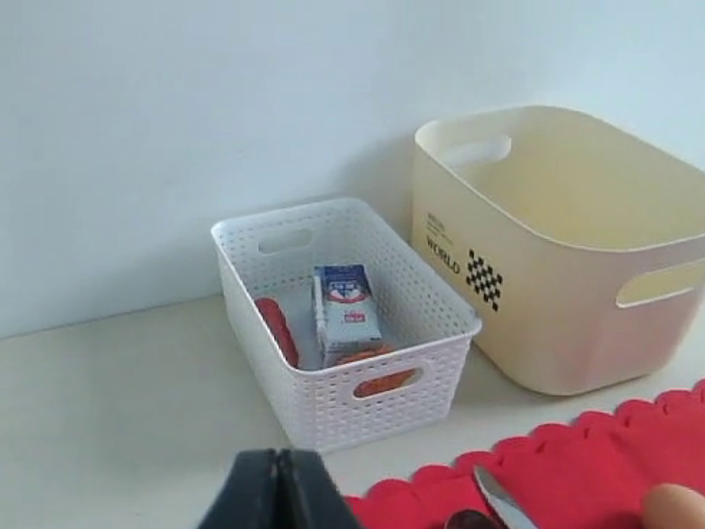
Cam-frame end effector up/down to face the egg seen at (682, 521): down
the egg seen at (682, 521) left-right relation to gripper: right
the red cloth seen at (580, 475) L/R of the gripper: right
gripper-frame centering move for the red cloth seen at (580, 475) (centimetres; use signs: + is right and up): [20.6, -20.2]
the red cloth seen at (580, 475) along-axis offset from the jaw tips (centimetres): 31.6
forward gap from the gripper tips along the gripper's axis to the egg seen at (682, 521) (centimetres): 24.7
